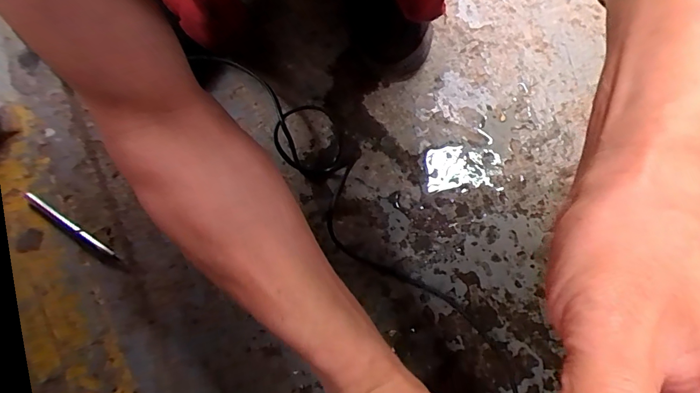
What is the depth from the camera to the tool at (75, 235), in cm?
40.3
